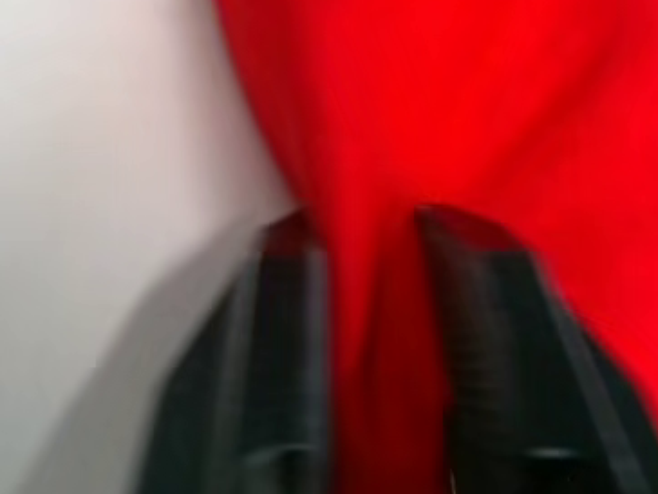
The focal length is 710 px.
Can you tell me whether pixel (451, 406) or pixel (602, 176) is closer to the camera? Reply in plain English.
That's pixel (451, 406).
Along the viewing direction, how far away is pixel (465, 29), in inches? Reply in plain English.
Somewhere near 4.6 inches.
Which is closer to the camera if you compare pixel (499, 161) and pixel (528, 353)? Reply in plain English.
That's pixel (528, 353).
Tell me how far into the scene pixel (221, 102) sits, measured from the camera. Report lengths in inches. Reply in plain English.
Somewhere near 4.2 inches.
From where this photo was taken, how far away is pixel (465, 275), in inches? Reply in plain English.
I'd estimate 2.9 inches.
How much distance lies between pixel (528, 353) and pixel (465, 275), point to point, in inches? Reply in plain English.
It comes to 0.4 inches.
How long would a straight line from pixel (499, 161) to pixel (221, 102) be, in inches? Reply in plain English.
It's about 1.8 inches.
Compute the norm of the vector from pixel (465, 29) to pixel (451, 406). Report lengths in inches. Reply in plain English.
That's roughly 2.8 inches.
